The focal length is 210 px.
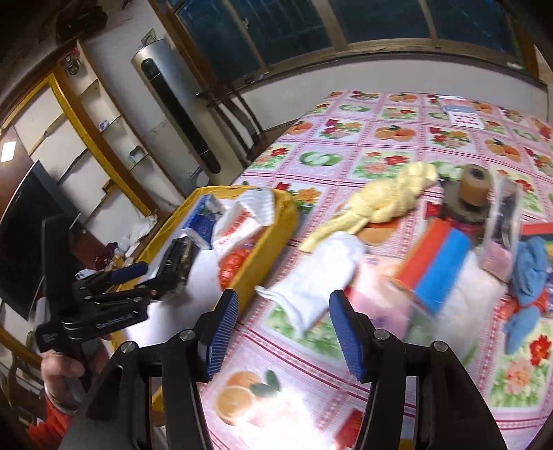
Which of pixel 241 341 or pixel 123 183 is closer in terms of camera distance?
pixel 241 341

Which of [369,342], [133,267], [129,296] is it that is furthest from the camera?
[133,267]

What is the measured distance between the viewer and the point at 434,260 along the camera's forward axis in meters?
0.15

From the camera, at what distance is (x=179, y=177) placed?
1.94 meters

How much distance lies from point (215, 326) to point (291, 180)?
0.31 metres

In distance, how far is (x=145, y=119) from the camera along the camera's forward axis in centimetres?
149.0

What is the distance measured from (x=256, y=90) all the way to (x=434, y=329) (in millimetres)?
1841

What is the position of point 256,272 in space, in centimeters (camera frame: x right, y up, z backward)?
(-2.8, -3.7, -22.9)

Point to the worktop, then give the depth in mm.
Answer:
(397, 145), 322 mm

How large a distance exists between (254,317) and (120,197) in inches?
78.93

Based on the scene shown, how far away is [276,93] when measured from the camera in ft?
4.49

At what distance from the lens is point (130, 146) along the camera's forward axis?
143.9 centimetres

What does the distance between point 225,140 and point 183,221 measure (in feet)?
5.74

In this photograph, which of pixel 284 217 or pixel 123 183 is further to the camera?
pixel 123 183

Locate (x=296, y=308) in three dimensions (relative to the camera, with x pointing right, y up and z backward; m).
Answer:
(0.014, -0.068, -0.198)

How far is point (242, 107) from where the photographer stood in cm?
136.3

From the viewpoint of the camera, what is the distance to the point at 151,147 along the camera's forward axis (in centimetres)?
162.2

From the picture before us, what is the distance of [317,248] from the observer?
22.2cm
